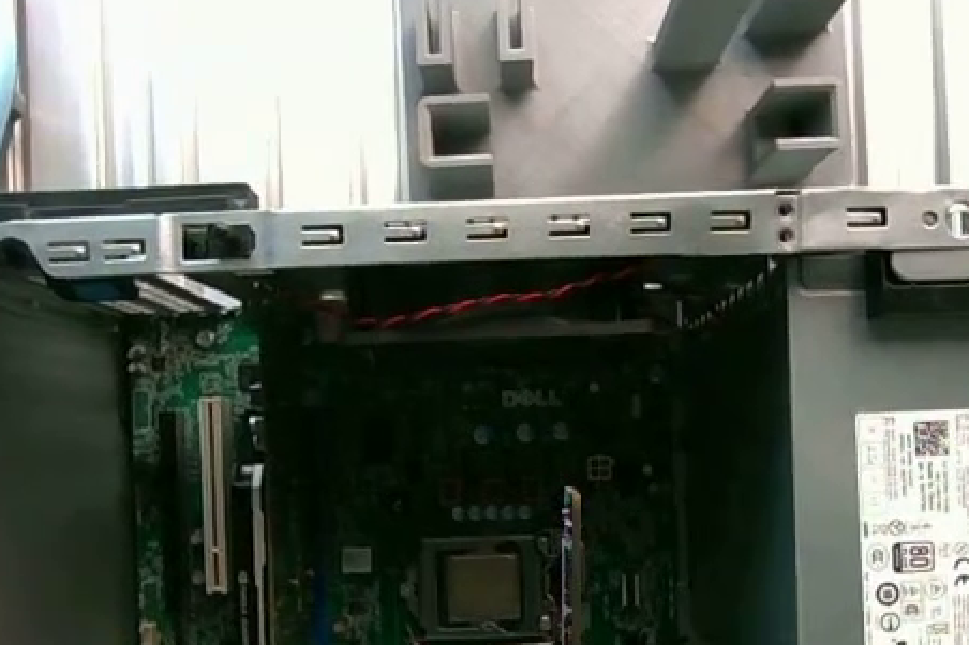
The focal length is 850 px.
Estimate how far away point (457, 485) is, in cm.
37.8
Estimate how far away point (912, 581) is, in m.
0.24
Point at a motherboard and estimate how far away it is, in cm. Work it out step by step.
Pixel: (352, 504)
Edge pixels: (137, 586), (679, 577)
Size in the image = sqrt((679 - 137)**2 + (586 - 577)**2) = 542 px
Physical size ~ 24.4 cm
Distance = focal length * physical size / size in the image = 850 * 24.4 / 542 = 38.3 cm
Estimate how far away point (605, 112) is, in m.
0.40
